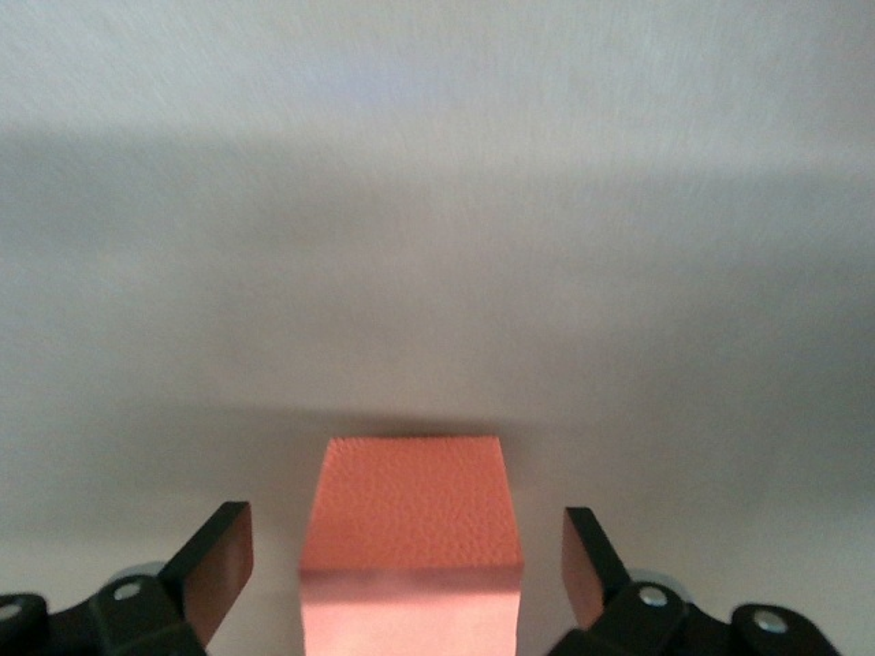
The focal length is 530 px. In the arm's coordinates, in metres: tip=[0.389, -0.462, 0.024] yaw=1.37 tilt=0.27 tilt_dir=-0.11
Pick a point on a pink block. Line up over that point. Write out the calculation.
Pink block: at (412, 570)
Where the gripper would land: (408, 534)
Gap right in the picture: about 0.003 m
Gap up in the picture: about 0.013 m, after correcting for the viewing angle (in raw pixels, the point is below the landing spot)
Picture right, in the arm's axes = (cos(yaw), sin(yaw)) = (cos(1.37), sin(1.37)) = (0.199, 0.980)
Picture up, in the arm's axes = (-sin(yaw), cos(yaw)) = (-0.980, 0.199)
Move = gap right * picture right + gap up * picture up = 0.003 * (0.199, 0.980) + 0.013 * (-0.980, 0.199) = (-0.012, 0.006) m
New position = tip + move = (0.389, -0.462) + (-0.012, 0.006) = (0.377, -0.456) m
Distance to move = sqrt((-0.012)^2 + 0.006^2) = 0.013 m
Lined up before moving (within 0.02 m)? 0.013 < 0.02, so yes
